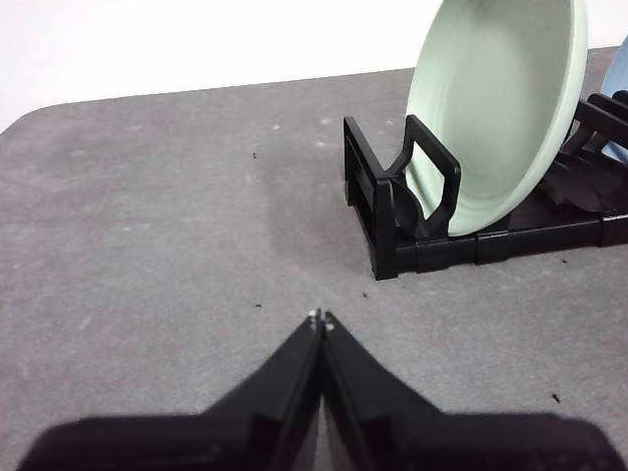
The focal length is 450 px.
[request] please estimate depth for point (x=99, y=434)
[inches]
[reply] 2.1 in
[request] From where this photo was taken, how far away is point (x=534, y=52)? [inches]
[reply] 11.1 in
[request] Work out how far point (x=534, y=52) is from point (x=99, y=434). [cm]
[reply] 31.1 cm
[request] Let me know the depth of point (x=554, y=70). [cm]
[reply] 25.6 cm
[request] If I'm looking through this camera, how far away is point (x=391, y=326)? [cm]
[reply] 28.0 cm
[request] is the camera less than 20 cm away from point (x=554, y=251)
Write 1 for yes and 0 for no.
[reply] 0
